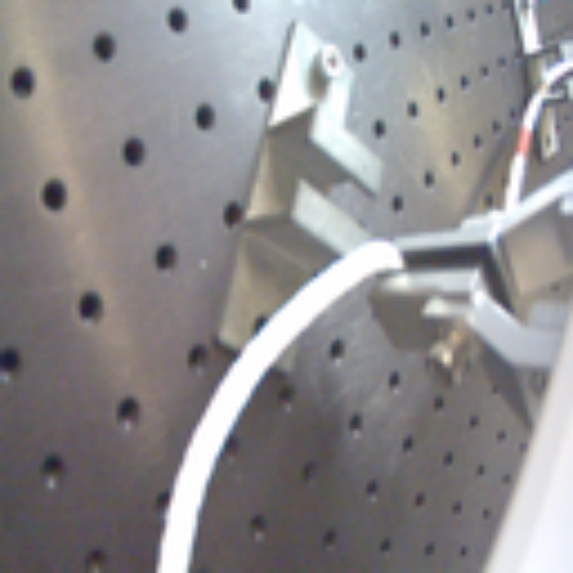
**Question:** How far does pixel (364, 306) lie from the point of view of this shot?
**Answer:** 17.3 centimetres

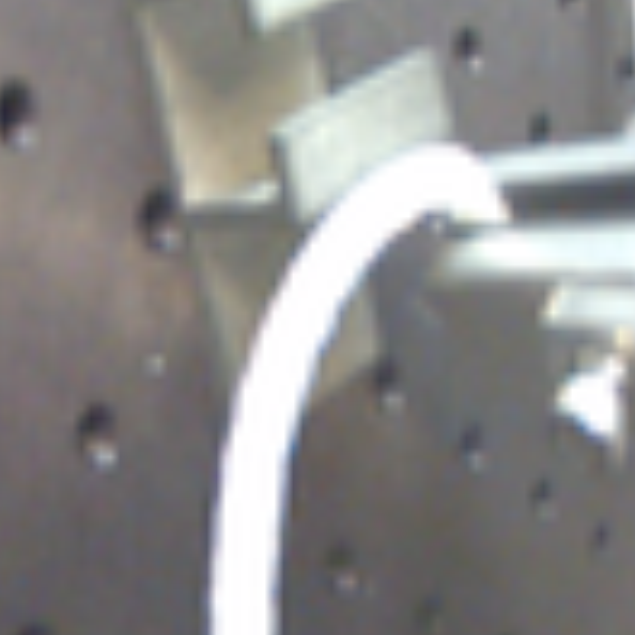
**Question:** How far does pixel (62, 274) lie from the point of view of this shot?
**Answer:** 12.7 centimetres

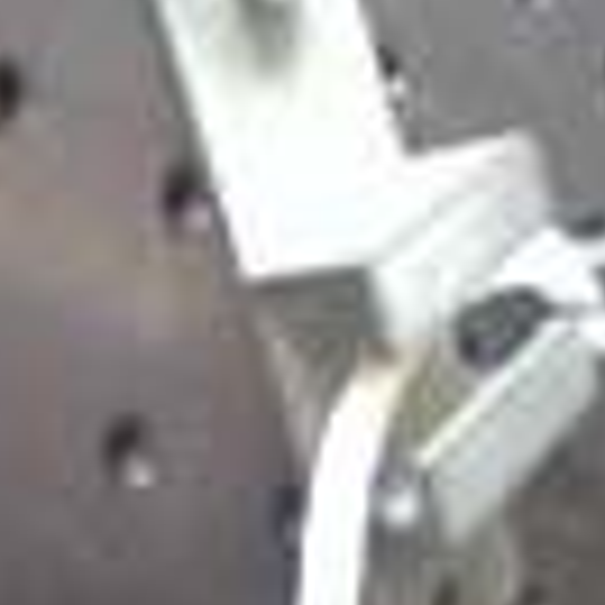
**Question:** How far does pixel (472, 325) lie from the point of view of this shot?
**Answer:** 13.9 centimetres

